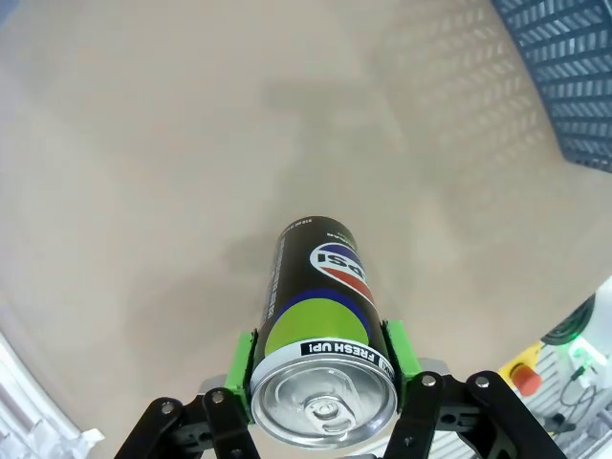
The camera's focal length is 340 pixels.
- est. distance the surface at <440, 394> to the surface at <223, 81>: 24.4 cm
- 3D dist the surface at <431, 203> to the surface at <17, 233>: 38.4 cm
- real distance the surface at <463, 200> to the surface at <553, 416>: 60.2 cm
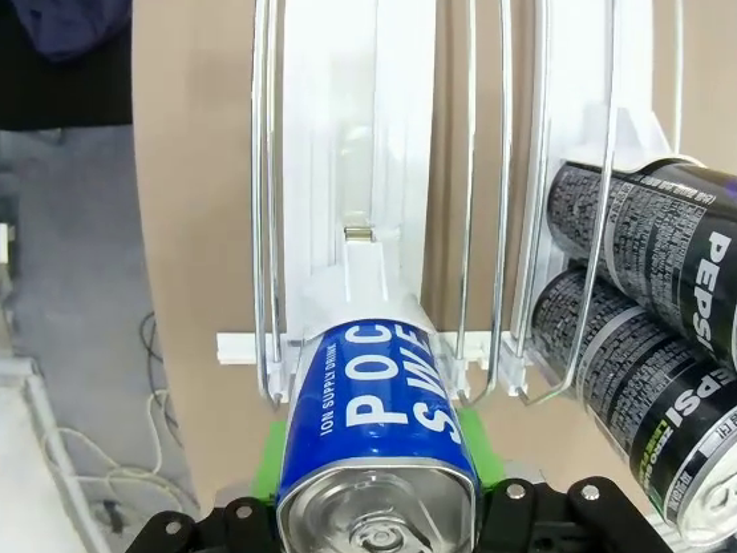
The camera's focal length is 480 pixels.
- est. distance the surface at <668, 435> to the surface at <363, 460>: 9.6 cm
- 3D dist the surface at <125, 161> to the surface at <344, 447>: 117.1 cm
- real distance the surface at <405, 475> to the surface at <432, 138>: 16.0 cm
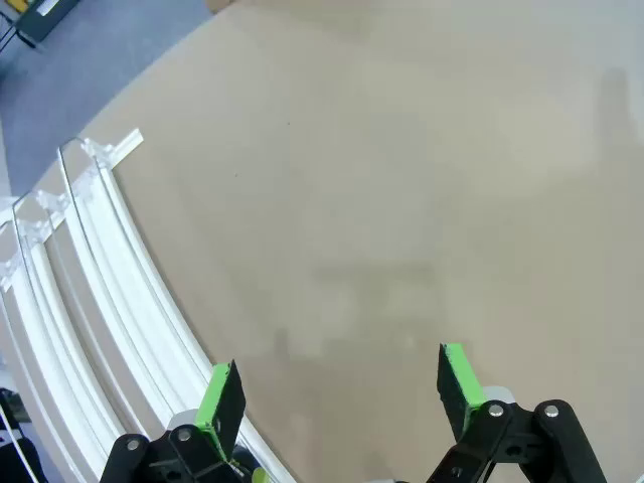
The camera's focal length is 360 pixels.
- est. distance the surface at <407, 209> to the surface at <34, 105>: 176.4 cm
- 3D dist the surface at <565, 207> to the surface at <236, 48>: 30.5 cm
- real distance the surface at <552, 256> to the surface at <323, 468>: 22.5 cm
